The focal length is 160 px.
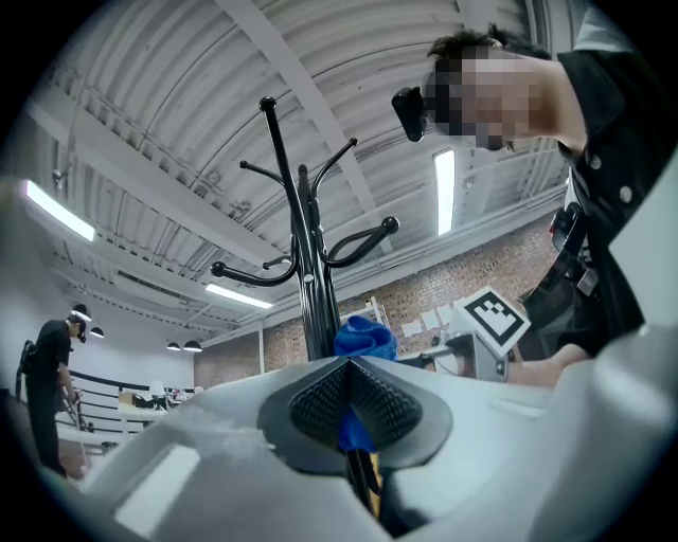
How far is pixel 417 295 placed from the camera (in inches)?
102.47

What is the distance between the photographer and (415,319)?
2.49m

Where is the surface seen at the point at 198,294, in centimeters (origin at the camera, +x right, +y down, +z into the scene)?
(-294.0, 34.8, 251.3)

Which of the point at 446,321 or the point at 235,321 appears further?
the point at 235,321

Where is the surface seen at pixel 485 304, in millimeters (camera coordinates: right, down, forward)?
(147, 29, 136)

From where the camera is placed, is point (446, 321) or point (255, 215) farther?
point (446, 321)

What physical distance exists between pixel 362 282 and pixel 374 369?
3.01m

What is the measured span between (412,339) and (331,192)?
8.101 feet

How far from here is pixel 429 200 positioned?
2.07m

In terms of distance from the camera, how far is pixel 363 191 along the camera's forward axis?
1594mm

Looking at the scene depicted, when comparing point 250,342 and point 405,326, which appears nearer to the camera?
point 405,326

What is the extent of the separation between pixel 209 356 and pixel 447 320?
724.1 cm

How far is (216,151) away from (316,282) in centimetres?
187.0

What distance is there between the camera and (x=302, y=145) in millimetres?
1241

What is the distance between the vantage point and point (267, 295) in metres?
3.32

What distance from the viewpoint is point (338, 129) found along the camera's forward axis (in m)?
1.01

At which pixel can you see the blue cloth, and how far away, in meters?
(366,340), 0.152 meters

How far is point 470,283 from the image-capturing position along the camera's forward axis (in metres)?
2.28
